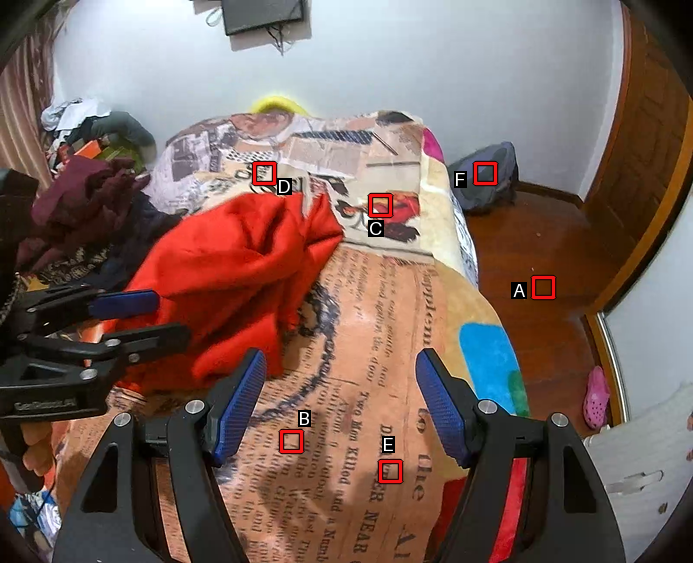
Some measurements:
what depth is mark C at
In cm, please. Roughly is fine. The camera is separated from mark C by 48 centimetres.
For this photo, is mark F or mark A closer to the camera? From the camera's viewpoint, the closer of mark F and mark A is mark A.
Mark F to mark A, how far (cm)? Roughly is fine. The vector from mark F to mark A has a length of 59 centimetres.
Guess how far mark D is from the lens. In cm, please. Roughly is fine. Mark D appears at a camera distance of 53 centimetres.
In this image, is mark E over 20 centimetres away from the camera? no
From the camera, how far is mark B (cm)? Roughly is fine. Mark B appears at a camera distance of 15 centimetres.
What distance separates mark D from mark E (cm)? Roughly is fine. In the real scene, mark D and mark E are separated by 57 centimetres, point to point.
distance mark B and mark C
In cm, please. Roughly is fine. The actual distance between mark B and mark C is close to 43 centimetres.
